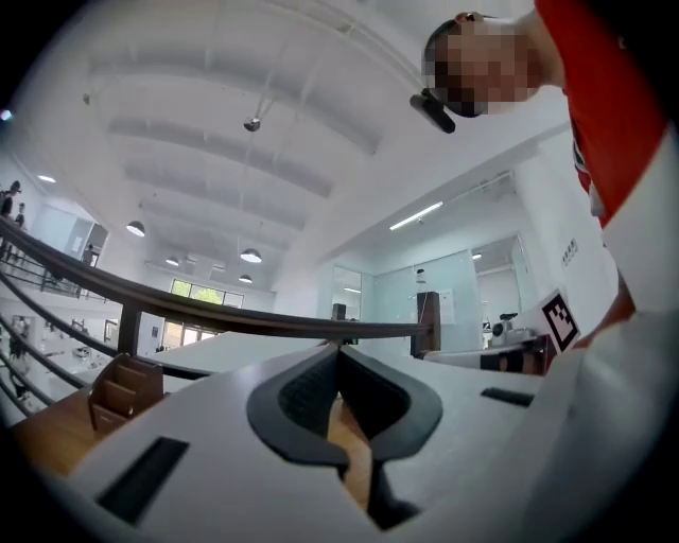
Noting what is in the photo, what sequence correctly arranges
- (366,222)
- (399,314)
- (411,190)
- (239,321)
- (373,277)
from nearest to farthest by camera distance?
(239,321)
(411,190)
(366,222)
(399,314)
(373,277)

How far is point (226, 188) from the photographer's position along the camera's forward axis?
3.139m

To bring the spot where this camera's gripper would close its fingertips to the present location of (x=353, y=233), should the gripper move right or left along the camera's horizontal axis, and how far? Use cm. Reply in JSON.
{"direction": "right", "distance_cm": 22.5}

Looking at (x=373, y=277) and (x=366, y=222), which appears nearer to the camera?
(x=366, y=222)

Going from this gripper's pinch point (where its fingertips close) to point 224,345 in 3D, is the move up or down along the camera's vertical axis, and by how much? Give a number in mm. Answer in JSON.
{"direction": "down", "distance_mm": 735}

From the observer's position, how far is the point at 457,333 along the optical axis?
2.338 metres

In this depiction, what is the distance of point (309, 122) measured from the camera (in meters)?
1.878

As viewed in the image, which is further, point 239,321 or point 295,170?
point 295,170

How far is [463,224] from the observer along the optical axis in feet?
8.741

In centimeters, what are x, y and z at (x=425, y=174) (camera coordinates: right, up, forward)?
(92.5, 100.8, 142.1)

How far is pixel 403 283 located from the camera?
3.639 metres

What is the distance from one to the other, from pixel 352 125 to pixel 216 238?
5.291 metres

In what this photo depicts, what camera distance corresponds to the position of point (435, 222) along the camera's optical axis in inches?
124.84

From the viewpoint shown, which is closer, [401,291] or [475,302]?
[475,302]

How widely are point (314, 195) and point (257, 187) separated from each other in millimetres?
1338

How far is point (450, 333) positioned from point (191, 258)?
8.029 metres

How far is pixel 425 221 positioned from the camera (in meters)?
3.355

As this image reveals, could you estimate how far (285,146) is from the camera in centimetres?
236.0

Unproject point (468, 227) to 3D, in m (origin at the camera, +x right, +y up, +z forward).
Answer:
(2.537, 0.826, 2.569)

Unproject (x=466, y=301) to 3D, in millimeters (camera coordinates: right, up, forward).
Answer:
(2283, -574, 2386)

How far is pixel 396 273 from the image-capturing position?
389.2 centimetres

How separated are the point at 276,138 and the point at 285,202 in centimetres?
162.1

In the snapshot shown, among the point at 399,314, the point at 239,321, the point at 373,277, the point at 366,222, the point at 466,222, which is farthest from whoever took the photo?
the point at 373,277

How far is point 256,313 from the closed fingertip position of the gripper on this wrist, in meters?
0.469

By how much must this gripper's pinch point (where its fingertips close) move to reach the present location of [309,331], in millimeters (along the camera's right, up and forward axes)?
(-115, -175, 454)

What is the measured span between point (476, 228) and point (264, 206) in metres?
4.810

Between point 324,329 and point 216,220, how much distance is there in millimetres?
5321
